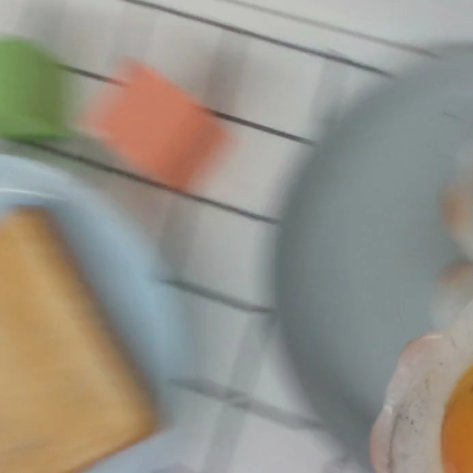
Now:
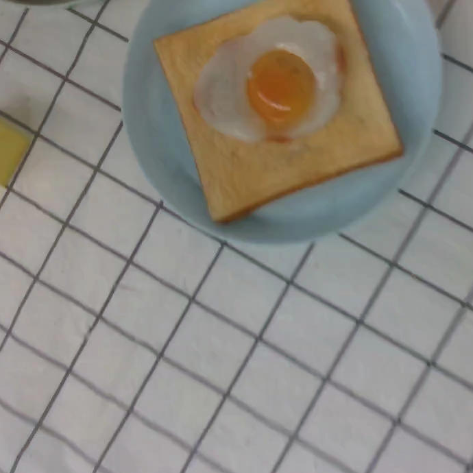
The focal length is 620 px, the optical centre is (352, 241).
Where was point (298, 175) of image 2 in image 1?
out of view
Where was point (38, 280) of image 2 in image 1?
out of view
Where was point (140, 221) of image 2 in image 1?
out of view
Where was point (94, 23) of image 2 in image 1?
out of view
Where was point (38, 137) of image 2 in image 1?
out of view
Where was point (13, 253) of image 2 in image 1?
out of view
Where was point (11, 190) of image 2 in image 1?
out of view
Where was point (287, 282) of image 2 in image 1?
out of view
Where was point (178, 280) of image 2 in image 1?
out of view
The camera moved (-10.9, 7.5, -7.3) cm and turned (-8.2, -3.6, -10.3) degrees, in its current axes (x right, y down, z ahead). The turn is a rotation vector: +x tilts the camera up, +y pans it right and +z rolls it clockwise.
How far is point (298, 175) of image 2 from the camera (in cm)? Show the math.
In image 1: out of view, so can't triangulate
Depth by eye ≈ 34.3 cm
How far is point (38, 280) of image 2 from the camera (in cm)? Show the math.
In image 1: out of view, so can't triangulate
Depth by eye ≈ 40.1 cm
